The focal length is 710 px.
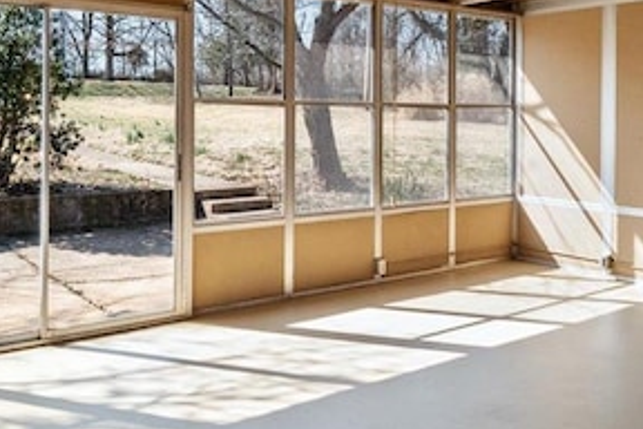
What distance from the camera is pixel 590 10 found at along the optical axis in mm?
7175

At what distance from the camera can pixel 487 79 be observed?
7723 millimetres

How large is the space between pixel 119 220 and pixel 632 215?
482 centimetres

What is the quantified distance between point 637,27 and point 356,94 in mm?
2700

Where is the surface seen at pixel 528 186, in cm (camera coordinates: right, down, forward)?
(219, -34, 800)

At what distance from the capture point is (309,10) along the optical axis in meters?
6.17

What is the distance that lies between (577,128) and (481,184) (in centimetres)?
110

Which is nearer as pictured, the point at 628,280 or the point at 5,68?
the point at 5,68

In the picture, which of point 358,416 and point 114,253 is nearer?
point 358,416

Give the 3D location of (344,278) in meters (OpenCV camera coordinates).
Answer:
(0.19, 0.56, 6.68)

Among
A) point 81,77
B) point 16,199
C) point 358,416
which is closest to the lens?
point 358,416

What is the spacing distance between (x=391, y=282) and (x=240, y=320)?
6.19 feet

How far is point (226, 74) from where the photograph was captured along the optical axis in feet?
18.4

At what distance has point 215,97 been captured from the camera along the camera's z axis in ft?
18.3

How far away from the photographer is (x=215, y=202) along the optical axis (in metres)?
5.70

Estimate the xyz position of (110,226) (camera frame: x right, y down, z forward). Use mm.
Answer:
(-1882, 104, 6178)

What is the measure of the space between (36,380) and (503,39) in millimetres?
5963

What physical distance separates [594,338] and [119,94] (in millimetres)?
3943

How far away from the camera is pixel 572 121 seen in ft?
24.6

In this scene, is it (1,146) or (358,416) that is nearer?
(358,416)

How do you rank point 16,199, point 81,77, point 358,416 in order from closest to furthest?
point 358,416 < point 81,77 < point 16,199

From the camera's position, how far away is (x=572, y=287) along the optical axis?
6976 millimetres

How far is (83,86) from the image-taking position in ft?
17.6
